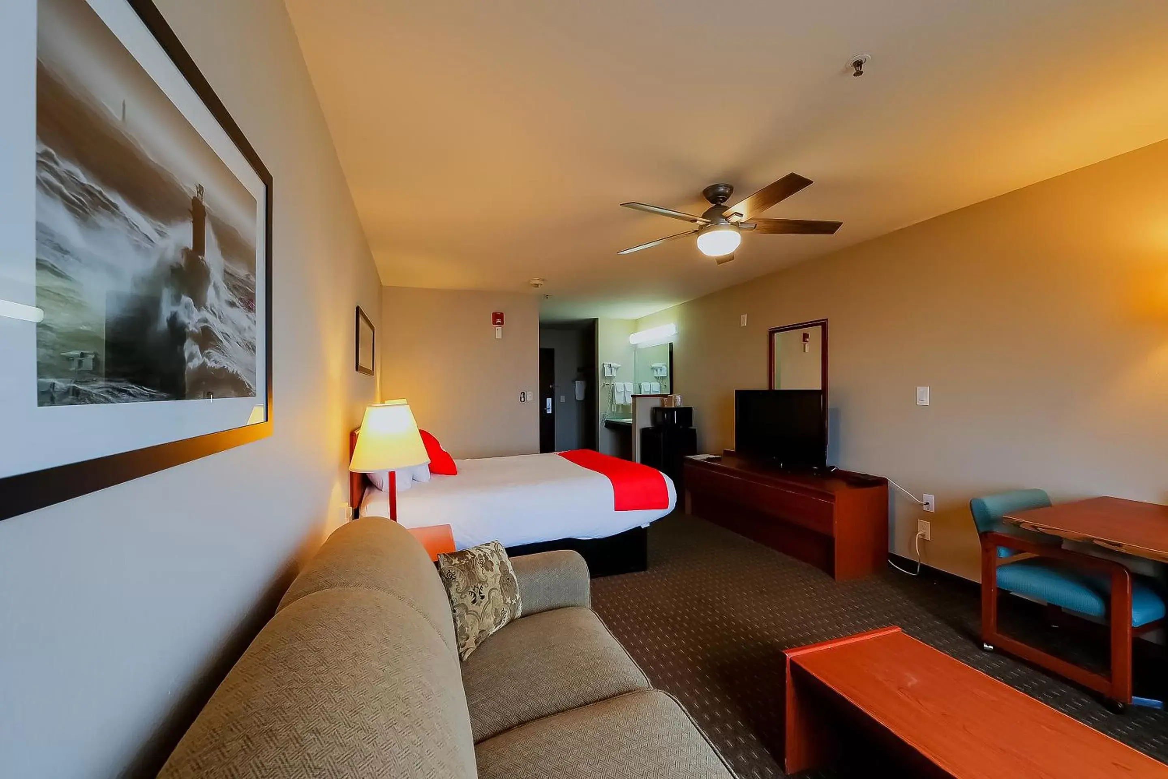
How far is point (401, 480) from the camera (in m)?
2.508
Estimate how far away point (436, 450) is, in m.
3.023
